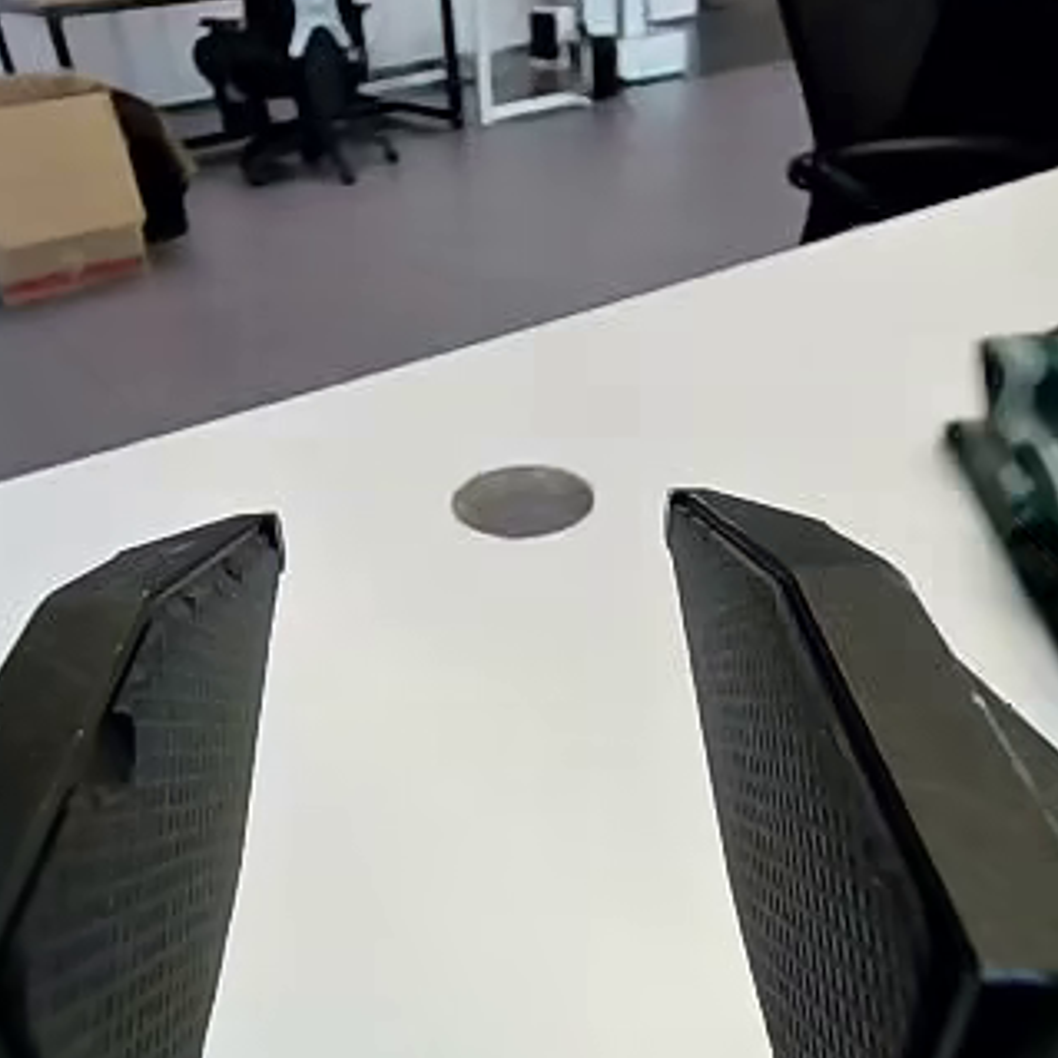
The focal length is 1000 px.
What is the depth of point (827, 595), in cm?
7.1
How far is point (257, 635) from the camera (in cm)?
9.6
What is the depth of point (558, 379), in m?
0.501
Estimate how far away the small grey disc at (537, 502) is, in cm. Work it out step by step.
True span ≈ 5.6 cm
Edge pixels: (452, 502), (592, 502)
Span in the image = 592 - 452 = 140 px
Distance from the camera = focal length * true span / span in the image = 1000 * 5.6 / 140 = 40.0 cm
